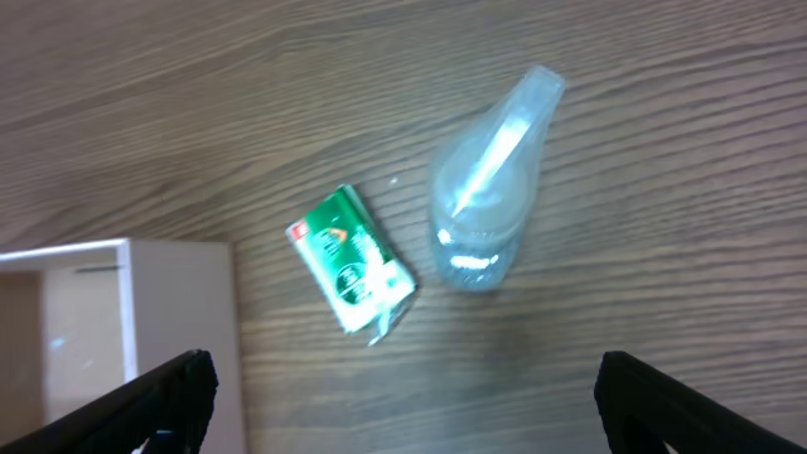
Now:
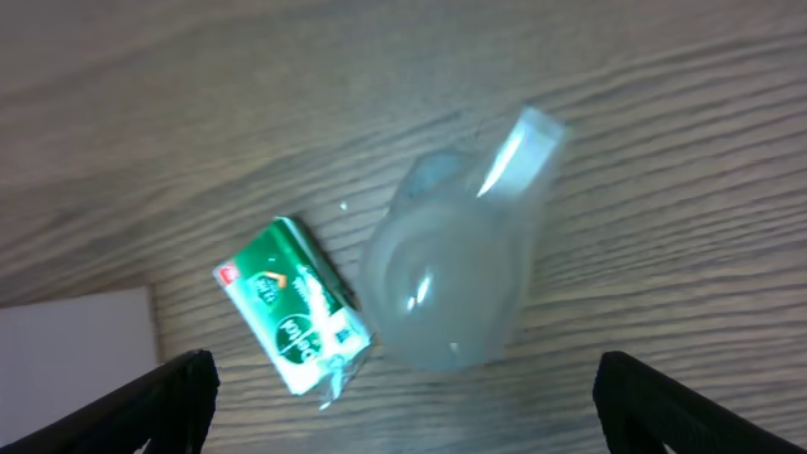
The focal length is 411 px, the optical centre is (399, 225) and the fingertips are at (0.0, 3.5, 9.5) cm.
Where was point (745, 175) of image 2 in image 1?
[745, 160]
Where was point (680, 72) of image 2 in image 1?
[686, 72]
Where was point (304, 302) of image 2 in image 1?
[361, 253]
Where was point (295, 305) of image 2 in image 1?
[353, 256]
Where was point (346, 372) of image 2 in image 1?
[392, 313]
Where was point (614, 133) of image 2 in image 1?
[627, 122]
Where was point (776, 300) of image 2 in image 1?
[772, 269]
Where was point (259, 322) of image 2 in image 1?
[322, 270]
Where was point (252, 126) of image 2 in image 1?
[320, 114]
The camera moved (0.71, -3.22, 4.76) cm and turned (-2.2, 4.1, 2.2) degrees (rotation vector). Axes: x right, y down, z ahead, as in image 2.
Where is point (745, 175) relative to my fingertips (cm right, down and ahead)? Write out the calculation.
Match in image 1: (745, 160)
Lens distortion: small
With the camera's turn undone = (745, 160) rotated by (2.2, -4.1, -2.2) degrees = (697, 136)
Shift in x = 697 - 745 = -48 px
Pixels from centre = 697 - 399 = 298 px
Depth = (focal length * move right - pixels from centre * move ahead) / shift = (411 * 0.71 - 298 * 4.76) / (-48) = (291.81 - 1418.48) / (-48) = -1126.67 / (-48) = 23.5 cm
Right of the camera ≈ 20.1 cm
Down from the camera ≈ -2.9 cm
From the fingertips = (right, down, depth) - fingertips = (20.1, -2.9, 23.5) - (0.0, 3.5, 9.5) = (20.1, -6.4, 14.0) cm
Between the fingers? no
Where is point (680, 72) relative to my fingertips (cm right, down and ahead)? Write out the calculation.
Match in image 1: (686, 72)
Lens distortion: small
With the camera's turn undone = (686, 72) rotated by (2.2, -4.1, -2.2) degrees = (642, 51)
Shift in x = 642 - 680 = -38 px
Pixels from centre = 642 - 399 = 243 px
Depth = (focal length * move right - pixels from centre * move ahead) / shift = (411 * 0.71 - 243 * 4.76) / (-38) = (291.81 - 1156.68) / (-38) = -864.87 / (-38) = 22.8 cm
Right of the camera ≈ 15.8 cm
Down from the camera ≈ -8.6 cm
From the fingertips = (right, down, depth) - fingertips = (15.8, -8.6, 22.8) - (0.0, 3.5, 9.5) = (15.8, -12.1, 13.3) cm
Between the fingers? no
